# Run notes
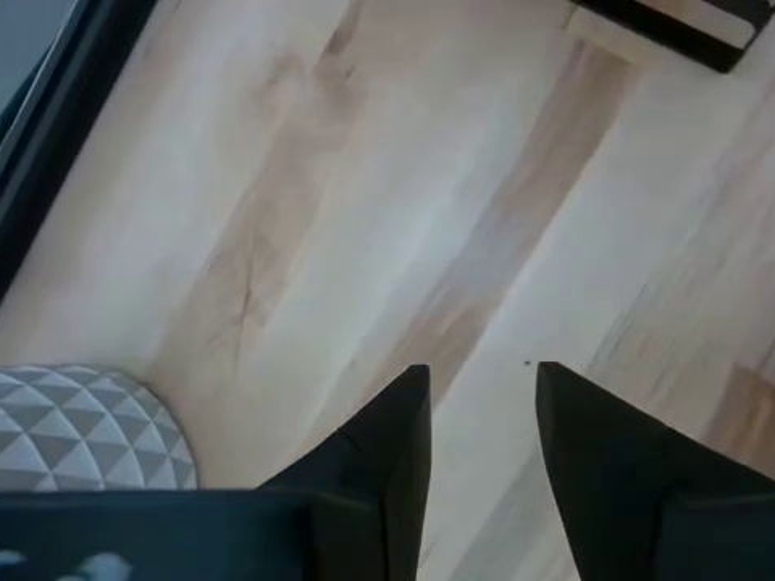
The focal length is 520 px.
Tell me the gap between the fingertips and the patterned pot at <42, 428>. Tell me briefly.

Roughly 17.7 cm.

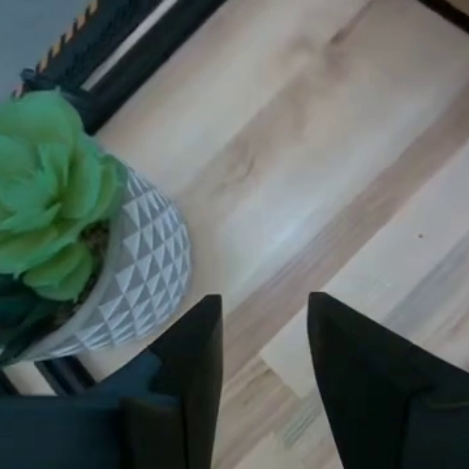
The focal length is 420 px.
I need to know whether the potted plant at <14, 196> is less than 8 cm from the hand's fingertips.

Nope

